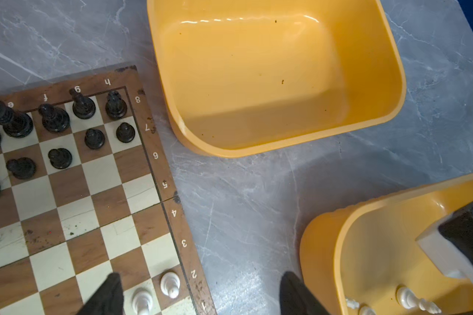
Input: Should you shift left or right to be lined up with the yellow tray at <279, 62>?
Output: right
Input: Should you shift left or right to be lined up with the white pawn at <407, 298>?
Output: right
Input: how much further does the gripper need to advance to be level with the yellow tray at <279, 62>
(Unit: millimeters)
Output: 238
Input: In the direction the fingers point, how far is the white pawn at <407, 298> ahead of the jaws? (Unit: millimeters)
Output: 105
